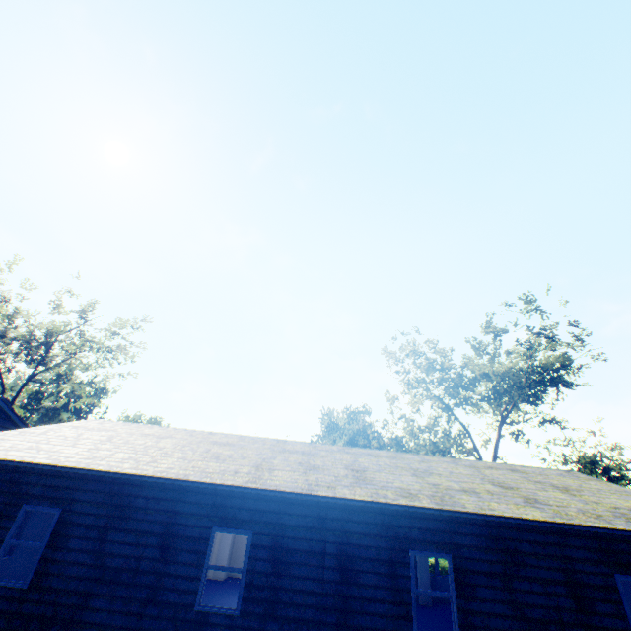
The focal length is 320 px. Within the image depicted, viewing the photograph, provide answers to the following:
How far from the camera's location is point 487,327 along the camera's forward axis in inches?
1056

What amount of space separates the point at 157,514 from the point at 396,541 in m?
6.20

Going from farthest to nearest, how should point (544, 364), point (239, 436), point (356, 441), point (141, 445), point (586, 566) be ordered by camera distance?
1. point (356, 441)
2. point (544, 364)
3. point (239, 436)
4. point (141, 445)
5. point (586, 566)

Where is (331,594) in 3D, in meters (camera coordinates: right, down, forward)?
(0.38, 6.57, 7.44)

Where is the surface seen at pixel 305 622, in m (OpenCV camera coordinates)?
(-0.24, 6.97, 7.16)

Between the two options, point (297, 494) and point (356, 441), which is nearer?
point (297, 494)

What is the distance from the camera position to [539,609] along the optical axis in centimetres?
738

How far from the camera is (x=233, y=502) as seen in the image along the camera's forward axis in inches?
329

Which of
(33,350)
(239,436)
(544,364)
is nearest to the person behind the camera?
(239,436)

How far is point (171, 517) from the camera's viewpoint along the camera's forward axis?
816cm

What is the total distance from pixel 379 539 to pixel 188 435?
8.30 meters

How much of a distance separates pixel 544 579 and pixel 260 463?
303 inches

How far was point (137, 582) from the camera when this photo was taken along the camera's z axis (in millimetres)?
7461

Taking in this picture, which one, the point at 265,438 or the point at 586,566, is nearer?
the point at 586,566

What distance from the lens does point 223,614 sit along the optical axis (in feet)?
23.6

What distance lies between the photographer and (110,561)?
7652 mm

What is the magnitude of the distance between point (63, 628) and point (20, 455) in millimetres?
4023

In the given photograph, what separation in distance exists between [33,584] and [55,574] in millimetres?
479

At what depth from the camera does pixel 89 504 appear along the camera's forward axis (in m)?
8.26

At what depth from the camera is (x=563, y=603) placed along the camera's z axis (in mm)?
7445

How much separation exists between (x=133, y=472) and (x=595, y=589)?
11431mm

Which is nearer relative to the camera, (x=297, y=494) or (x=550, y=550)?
(x=297, y=494)

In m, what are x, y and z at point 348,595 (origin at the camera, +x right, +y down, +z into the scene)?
(0.78, 6.60, 7.43)
